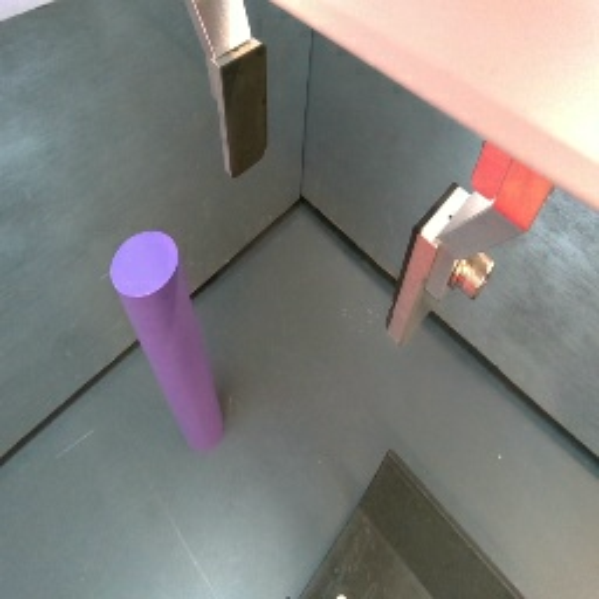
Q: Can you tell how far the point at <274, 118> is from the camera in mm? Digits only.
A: 387
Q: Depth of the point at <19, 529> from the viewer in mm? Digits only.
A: 262
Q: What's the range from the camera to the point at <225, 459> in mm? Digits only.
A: 285
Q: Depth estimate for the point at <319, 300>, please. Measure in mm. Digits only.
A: 356
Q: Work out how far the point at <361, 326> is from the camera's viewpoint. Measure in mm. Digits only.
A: 342
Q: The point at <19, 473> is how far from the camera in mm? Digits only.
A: 279
